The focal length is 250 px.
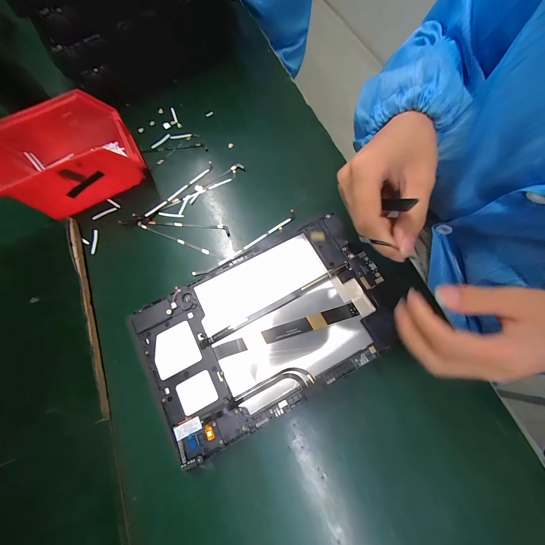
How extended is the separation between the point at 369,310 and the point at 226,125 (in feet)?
1.089

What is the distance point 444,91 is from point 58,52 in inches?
17.73

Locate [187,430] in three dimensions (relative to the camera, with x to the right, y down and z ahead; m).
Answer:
(-0.074, 0.136, 0.213)

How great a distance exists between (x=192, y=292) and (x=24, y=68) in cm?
39.9

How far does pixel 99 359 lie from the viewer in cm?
25.7

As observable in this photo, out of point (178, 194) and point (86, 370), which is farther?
point (178, 194)

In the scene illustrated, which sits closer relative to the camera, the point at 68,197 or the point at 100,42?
the point at 68,197

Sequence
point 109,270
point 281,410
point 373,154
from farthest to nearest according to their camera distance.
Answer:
1. point 109,270
2. point 281,410
3. point 373,154

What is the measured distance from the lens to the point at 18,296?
27.8cm

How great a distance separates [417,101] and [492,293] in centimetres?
15.6

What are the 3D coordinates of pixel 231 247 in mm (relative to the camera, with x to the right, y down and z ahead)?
(-49, -30, 297)

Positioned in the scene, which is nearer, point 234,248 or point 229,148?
point 234,248

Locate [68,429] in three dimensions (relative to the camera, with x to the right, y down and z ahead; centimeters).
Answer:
(-19.8, 15.2, 23.9)

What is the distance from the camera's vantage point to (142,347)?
0.783ft

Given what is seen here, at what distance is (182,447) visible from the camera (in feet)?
0.687

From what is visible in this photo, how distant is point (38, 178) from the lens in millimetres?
262

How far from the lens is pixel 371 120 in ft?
0.720

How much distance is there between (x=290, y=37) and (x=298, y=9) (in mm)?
56

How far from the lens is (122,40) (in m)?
0.343

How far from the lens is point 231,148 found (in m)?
0.347

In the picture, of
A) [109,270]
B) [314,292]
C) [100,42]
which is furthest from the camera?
[109,270]

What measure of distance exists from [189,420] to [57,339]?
0.177 meters

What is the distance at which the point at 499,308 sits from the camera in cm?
17.3
